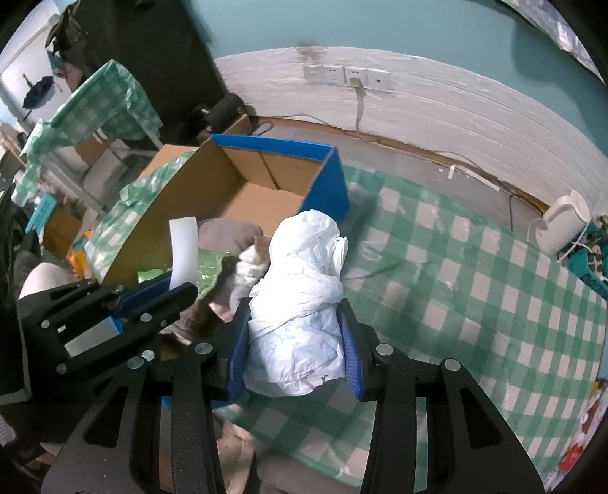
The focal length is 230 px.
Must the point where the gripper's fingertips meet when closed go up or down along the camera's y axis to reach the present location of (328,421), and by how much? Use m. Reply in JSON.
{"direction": "down", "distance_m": 0.161}

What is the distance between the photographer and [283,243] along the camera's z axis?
10.6 cm

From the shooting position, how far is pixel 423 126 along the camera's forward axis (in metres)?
0.682

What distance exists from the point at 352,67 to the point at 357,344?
2.872 ft

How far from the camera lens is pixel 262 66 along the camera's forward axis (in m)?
0.790

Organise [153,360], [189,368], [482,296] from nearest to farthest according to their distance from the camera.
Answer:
[189,368] → [153,360] → [482,296]

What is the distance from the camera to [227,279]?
0.275m

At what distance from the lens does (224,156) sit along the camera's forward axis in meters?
0.368

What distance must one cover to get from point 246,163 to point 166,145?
388mm

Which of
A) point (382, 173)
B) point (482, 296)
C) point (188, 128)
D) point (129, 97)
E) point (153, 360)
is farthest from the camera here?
point (188, 128)

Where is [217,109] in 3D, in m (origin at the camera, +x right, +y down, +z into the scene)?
(-0.360, -0.645, 0.930)

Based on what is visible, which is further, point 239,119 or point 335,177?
point 239,119

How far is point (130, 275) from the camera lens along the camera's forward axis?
290 millimetres

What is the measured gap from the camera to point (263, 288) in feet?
0.333

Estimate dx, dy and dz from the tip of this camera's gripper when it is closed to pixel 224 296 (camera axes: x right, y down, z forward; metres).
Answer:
(-0.084, 0.023, 0.137)

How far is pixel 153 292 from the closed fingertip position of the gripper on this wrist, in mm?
97

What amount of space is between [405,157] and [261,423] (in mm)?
943

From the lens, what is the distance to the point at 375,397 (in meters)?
0.061

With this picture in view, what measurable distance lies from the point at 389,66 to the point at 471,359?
31.84 inches

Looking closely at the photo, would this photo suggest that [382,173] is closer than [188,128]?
Yes

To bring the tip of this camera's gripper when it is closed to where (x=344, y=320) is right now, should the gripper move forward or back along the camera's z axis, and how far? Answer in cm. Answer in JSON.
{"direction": "back", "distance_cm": 3.8}

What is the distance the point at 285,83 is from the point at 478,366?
1097mm

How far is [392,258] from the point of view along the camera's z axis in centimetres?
27.6

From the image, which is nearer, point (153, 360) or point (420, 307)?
point (153, 360)

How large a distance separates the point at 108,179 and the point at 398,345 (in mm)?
2119

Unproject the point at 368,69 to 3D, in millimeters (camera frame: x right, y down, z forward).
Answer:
(252, -602, 603)

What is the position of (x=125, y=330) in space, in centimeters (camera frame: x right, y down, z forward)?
(-9.0, 4.5, 9.6)
